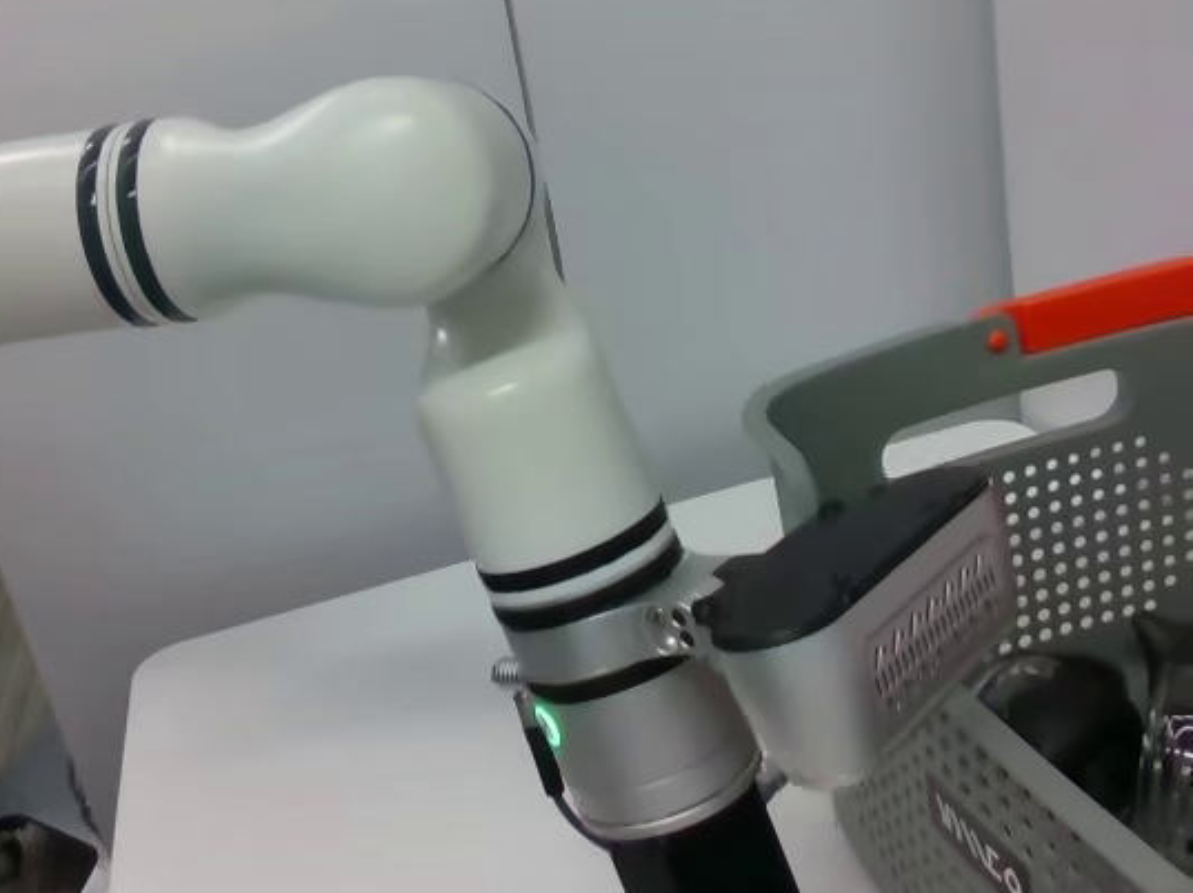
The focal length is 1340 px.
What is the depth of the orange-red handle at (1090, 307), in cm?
57.4
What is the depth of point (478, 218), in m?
0.37
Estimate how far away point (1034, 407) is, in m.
0.89
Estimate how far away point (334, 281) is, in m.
0.38
